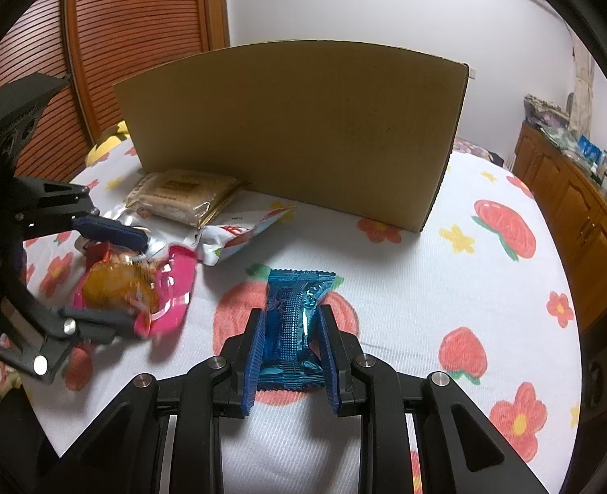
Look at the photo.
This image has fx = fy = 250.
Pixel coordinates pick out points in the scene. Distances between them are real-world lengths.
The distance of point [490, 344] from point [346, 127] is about 15.6cm.
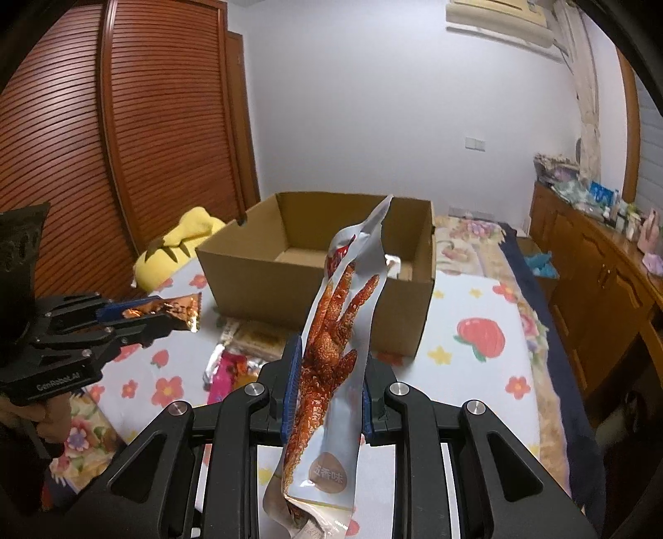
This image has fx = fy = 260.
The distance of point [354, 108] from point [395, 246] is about 180.1cm.
